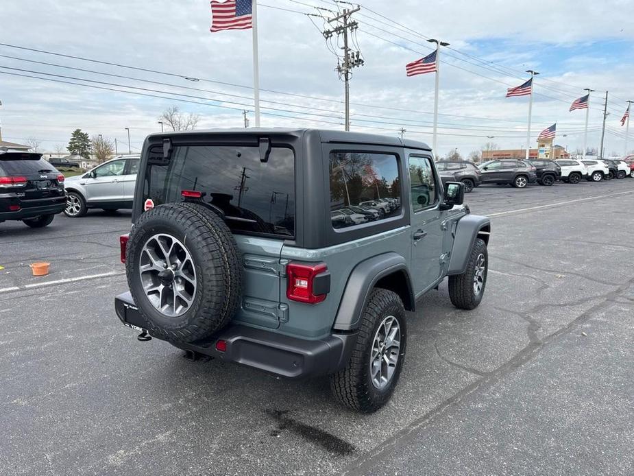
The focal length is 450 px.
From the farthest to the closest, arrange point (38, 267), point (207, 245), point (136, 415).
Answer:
point (38, 267) > point (136, 415) > point (207, 245)

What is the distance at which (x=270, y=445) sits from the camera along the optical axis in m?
2.68

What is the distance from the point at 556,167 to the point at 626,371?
31.2 m

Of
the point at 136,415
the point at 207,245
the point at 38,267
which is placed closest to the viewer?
the point at 207,245

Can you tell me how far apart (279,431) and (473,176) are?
23.4 meters

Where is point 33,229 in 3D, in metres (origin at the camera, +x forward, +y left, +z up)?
(10.38, 6.52, 0.20)

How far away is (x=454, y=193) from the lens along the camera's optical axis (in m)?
4.34

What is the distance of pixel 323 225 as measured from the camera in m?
2.59

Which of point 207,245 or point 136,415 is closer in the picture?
point 207,245

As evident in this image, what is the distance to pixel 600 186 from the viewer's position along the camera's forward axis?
2917 cm

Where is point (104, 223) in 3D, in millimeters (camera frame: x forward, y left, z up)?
(11383, 5355, 354)

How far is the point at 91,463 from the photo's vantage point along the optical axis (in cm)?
251

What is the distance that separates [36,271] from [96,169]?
22.8 ft

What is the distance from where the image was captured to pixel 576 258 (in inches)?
307

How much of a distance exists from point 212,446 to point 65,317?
9.51 feet

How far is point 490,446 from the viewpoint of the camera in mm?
2668

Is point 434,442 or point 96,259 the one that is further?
point 96,259

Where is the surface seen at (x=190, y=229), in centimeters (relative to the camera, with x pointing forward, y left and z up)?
(253, 71, 5)

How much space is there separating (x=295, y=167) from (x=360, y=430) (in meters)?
1.68

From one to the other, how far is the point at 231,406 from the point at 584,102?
42.6 meters

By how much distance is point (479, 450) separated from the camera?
104 inches

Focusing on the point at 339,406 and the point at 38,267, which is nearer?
the point at 339,406

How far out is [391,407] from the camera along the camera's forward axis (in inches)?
122
